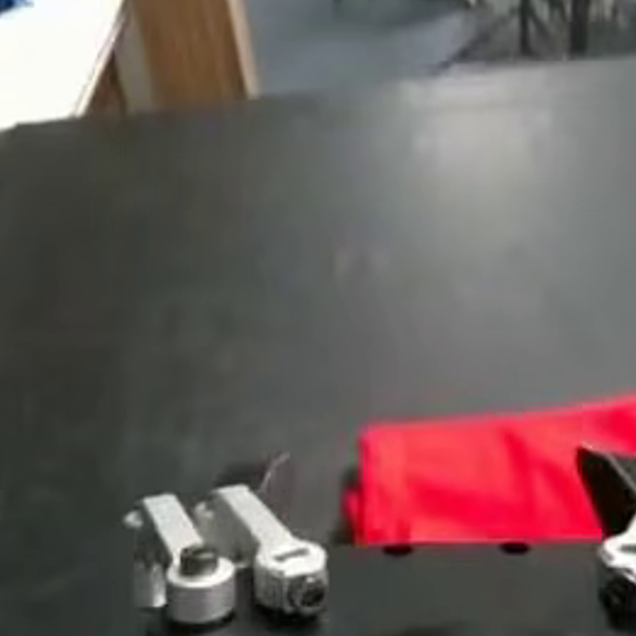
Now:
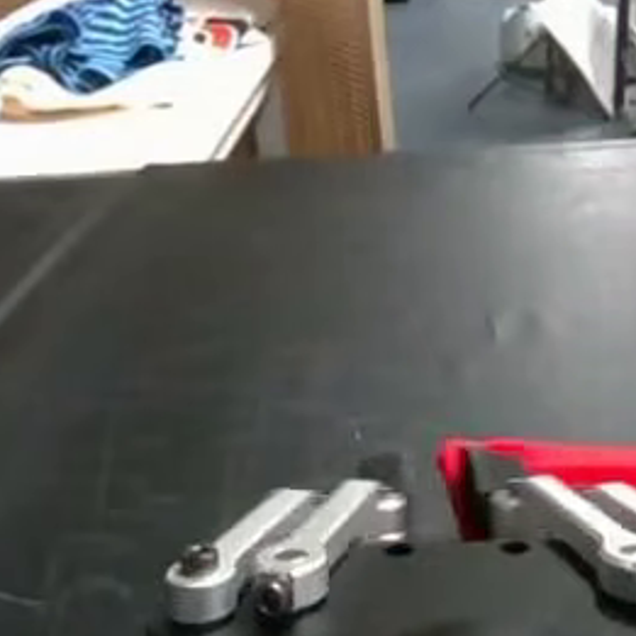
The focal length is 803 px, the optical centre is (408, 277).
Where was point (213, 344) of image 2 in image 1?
[103, 295]
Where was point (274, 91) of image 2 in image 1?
[129, 21]
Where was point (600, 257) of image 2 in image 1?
[421, 192]
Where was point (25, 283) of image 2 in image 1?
out of view
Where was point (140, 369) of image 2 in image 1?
[43, 322]
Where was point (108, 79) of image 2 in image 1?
out of view
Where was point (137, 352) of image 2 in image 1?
[38, 308]
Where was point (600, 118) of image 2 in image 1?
[462, 6]
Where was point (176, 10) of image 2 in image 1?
out of view
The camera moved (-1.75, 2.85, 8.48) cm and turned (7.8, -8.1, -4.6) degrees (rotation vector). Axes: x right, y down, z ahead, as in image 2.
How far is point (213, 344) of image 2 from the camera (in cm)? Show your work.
Match in image 1: (103, 295)
Lens distortion: small
Without the rotation = (103, 295) rotated by (-7.8, 8.1, 4.6) degrees = (220, 383)
Disparity in y = 383 − 344 = 39 px
Pixels from centre = 383 − 277 = 106 px
Depth = (focal length × move down − pixels from centre × move ahead) / disparity = (803 × 2.85 − 106 × 8.48) / 39 = (2288.55 − 898.88) / 39 = 1389.67 / 39 = 35.6 cm
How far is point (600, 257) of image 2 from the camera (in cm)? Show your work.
Match in image 1: (421, 192)
Lens distortion: small
Without the rotation = (421, 192) rotated by (-7.8, 8.1, 4.6) degrees = (538, 307)
Disparity in x = 538 − 600 = -62 px
Pixels from centre = 538 − 408 = 130 px
Depth = (focal length × move right − pixels from centre × move ahead) / disparity = (803 × (-1.75) − 130 × 8.48) / (-62) = (-1405.25 − 1102.4) / (-62) = -2507.65 / (-62) = 40.4 cm
